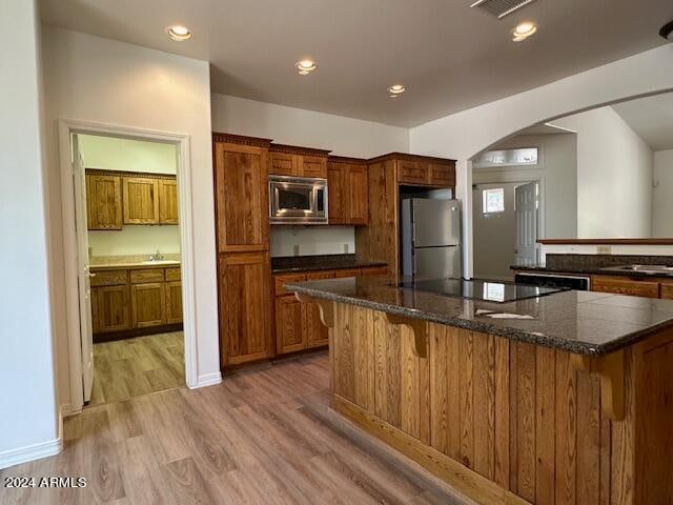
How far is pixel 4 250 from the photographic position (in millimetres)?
2158

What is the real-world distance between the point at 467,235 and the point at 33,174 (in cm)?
438

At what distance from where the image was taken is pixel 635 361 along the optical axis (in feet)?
4.25

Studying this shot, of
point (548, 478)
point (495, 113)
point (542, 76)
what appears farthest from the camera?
point (495, 113)

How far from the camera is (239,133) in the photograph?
4102 millimetres

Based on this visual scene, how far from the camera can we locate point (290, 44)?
2967 millimetres

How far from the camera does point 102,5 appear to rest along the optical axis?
7.95ft

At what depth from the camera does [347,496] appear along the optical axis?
184cm

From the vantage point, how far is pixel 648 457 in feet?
4.47

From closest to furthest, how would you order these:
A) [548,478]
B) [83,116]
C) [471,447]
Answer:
1. [548,478]
2. [471,447]
3. [83,116]

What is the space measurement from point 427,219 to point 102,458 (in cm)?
373

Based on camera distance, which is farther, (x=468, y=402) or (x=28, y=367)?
(x=28, y=367)

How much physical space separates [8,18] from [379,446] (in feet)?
10.8

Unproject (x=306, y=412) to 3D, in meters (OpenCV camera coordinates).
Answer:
(-0.22, 1.17, 2.74)

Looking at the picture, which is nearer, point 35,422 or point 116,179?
point 35,422

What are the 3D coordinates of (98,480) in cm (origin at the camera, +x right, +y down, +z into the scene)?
(-127, 122, 202)

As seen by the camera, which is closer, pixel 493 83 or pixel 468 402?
pixel 468 402

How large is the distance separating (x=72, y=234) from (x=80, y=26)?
1.48 m

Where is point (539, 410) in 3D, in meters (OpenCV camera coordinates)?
(0.82, 0.64, 1.51)

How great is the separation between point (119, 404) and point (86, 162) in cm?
349

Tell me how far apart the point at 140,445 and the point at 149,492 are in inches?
21.0

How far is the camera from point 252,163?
11.9 ft

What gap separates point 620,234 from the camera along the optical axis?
702 cm
